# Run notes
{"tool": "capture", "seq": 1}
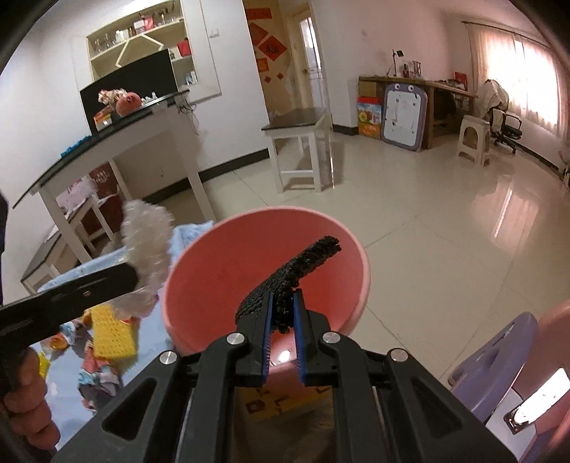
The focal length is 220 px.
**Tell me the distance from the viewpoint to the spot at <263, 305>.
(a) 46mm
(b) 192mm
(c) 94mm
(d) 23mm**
c

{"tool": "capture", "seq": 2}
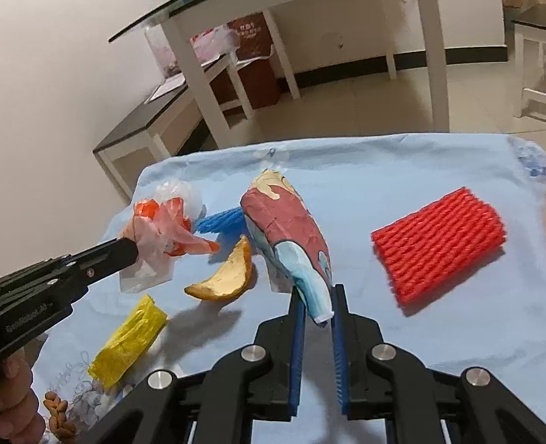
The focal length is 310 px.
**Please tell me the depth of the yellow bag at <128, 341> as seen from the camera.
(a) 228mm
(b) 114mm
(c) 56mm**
a

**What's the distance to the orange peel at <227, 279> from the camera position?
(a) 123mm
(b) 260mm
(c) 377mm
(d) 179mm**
b

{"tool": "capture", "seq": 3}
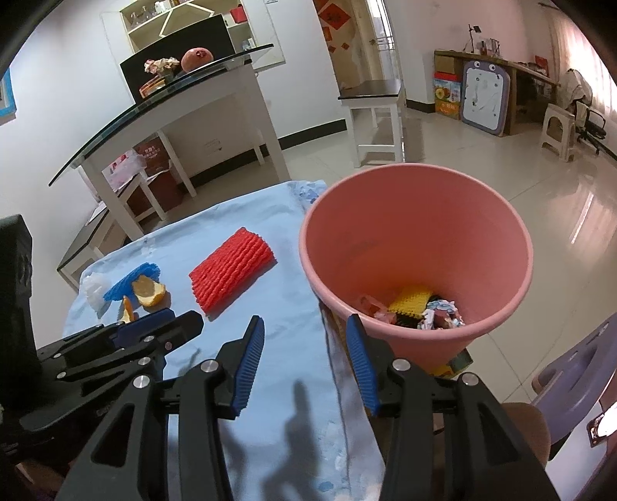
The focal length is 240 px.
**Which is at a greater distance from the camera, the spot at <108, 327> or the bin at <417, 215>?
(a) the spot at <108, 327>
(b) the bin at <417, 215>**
b

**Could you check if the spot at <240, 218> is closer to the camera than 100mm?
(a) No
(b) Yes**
a

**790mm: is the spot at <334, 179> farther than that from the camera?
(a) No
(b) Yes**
b

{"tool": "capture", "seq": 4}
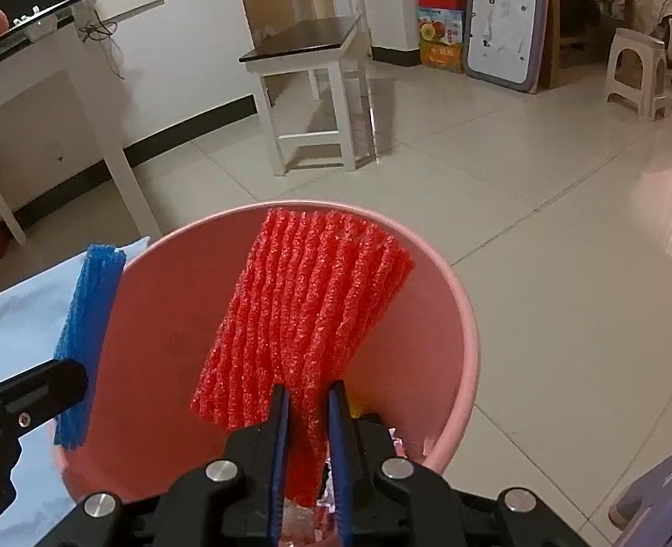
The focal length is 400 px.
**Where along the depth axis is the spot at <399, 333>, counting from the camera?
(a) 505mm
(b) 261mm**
b

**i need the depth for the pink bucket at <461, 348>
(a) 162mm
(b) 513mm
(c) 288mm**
a

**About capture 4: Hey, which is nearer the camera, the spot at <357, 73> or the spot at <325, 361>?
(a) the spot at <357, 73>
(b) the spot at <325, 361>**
b

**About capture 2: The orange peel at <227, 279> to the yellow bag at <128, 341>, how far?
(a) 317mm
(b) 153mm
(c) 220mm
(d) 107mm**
d

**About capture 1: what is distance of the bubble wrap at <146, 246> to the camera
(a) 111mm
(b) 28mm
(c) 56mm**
a

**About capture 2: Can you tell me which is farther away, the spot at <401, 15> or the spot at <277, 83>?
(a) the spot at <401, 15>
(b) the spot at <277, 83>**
b

